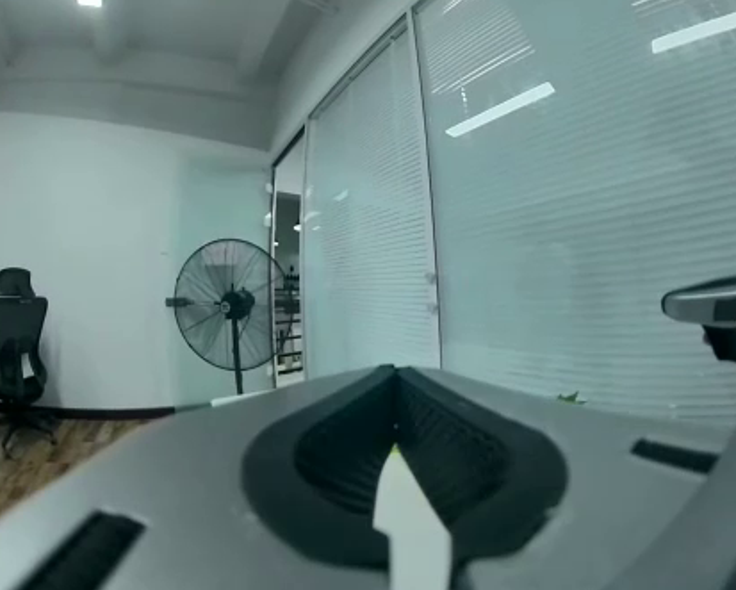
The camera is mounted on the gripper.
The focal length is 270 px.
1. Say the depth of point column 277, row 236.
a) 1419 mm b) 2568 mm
b
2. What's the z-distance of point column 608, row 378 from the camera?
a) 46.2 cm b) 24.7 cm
a
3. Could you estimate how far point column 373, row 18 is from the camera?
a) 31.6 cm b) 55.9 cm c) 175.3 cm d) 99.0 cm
d
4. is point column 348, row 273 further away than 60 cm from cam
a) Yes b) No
a
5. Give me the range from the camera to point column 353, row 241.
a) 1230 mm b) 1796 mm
a
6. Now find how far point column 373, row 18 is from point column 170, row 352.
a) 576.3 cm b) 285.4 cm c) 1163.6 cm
b
